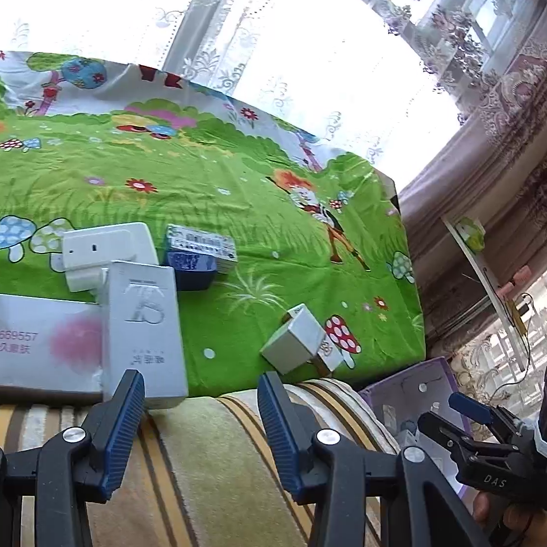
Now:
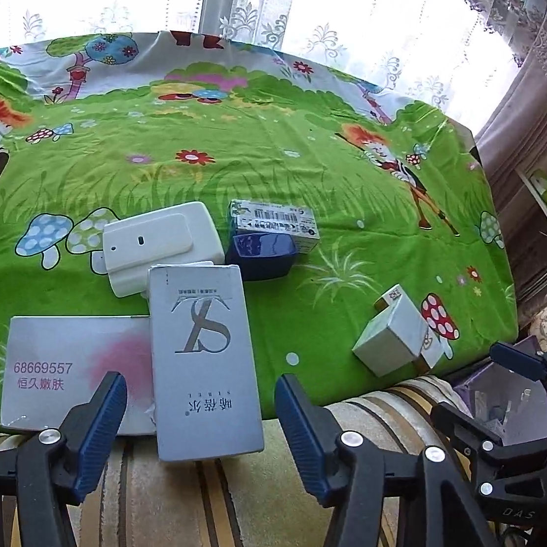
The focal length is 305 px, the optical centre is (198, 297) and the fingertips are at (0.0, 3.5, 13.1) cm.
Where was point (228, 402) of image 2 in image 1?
[161, 359]
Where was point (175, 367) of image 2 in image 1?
[123, 334]
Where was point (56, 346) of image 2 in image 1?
[25, 319]
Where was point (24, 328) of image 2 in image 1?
out of view
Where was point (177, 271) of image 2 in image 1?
[129, 266]
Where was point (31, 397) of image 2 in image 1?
[1, 358]
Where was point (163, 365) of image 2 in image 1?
[114, 332]
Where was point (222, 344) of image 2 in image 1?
[159, 318]
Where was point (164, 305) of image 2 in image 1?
[118, 288]
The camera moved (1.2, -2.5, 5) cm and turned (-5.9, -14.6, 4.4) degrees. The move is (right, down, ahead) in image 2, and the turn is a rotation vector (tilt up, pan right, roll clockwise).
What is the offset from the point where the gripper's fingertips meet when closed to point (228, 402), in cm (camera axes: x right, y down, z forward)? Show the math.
In image 1: (161, 359)
Lens distortion: small
With the camera's turn undone = (161, 359) rotated by (5.9, 14.6, -4.4) degrees = (243, 327)
Disparity in y = 327 - 402 = -75 px
Pixels from centre = 327 - 297 = 30 px
Depth = (focal length * move down - pixels from centre * move ahead) / disparity = (305 * (-2.5) - 30 * 5) / (-75) = (-762.5 - 150) / (-75) = -912.5 / (-75) = 12.2 cm
Right of the camera ~ 1.2 cm
Down from the camera ~ 4.4 cm
Offset = (right, down, depth) - fingertips = (1.2, 4.4, 12.2) - (0.0, 3.5, 13.1) = (1.2, 0.9, -0.9) cm
Would closing now pinch that exact spot? yes
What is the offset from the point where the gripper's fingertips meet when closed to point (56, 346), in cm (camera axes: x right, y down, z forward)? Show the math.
In image 1: (25, 319)
Lens distortion: too large to triangulate
Depth ~ 15.2 cm
Right of the camera ~ -7.7 cm
Down from the camera ~ 2.7 cm
Offset = (right, down, depth) - fingertips = (-7.7, 2.7, 15.2) - (0.0, 3.5, 13.1) = (-7.7, -0.8, 2.1) cm
Would closing now pinch that exact spot? no
